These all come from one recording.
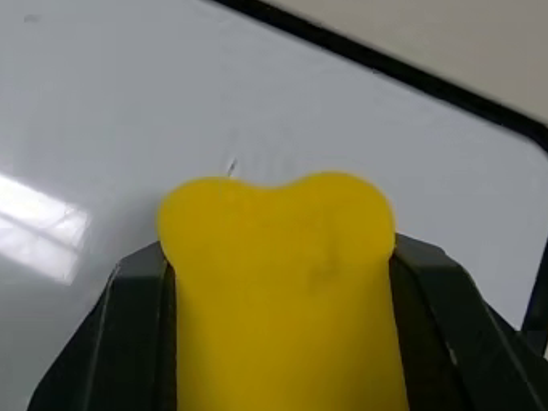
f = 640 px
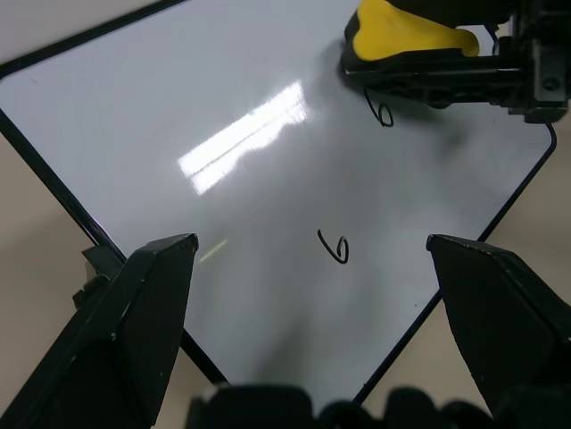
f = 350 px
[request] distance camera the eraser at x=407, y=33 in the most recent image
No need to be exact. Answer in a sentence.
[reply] It's 16 centimetres away.
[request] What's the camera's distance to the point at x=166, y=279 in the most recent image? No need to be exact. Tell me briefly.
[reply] Roughly 8 centimetres.
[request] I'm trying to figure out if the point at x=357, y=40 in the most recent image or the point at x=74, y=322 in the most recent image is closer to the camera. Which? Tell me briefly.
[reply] Closer: the point at x=74, y=322 in the most recent image
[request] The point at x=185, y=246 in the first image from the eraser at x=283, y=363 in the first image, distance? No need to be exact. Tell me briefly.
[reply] Somewhere around 2 centimetres.
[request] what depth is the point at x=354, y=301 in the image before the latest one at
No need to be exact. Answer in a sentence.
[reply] The point at x=354, y=301 in the image before the latest one sits about 9 centimetres away.
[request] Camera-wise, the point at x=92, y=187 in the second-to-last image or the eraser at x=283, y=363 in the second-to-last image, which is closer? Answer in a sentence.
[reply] The eraser at x=283, y=363 in the second-to-last image is closer.
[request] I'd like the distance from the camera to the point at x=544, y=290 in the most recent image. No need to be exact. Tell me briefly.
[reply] About 7 centimetres from the camera.
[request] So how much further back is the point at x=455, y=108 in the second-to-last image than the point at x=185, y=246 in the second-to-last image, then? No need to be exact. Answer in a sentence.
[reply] The point at x=455, y=108 in the second-to-last image is 4 centimetres farther back.
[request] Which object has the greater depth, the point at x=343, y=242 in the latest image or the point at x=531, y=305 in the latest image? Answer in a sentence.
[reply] That would be the point at x=343, y=242 in the latest image.
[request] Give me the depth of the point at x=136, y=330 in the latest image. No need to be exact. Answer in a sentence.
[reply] I'd say 6 centimetres.
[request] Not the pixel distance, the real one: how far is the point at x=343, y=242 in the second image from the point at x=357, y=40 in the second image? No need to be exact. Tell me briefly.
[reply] About 9 centimetres apart.
